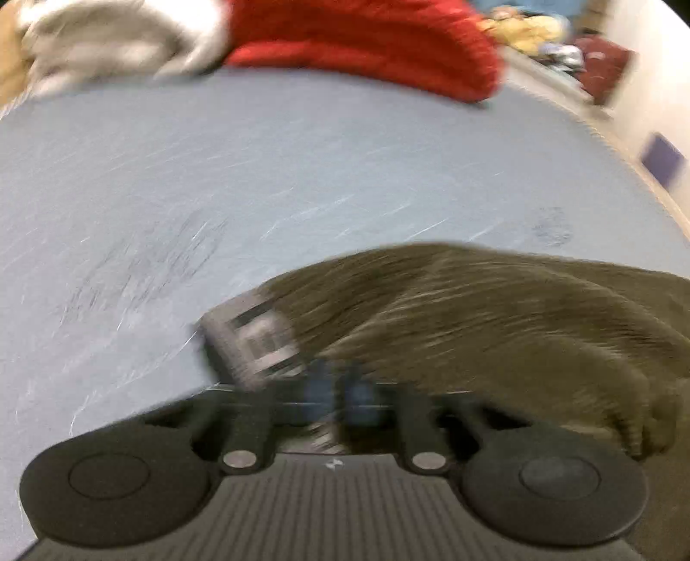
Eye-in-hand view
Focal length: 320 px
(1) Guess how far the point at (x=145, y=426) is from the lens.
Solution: about 67 millimetres
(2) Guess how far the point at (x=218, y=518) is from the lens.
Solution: about 44 millimetres
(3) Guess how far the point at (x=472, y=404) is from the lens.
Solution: about 82 millimetres
